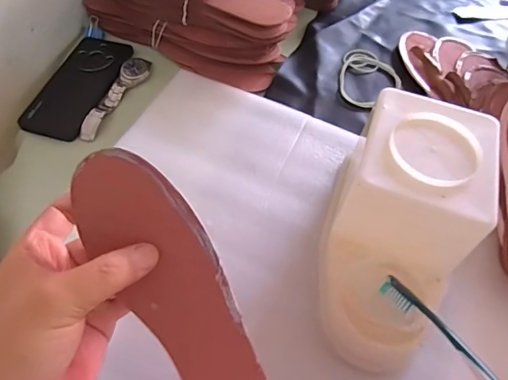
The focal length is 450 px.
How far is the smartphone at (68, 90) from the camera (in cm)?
56.3
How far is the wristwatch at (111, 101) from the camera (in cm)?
54.5
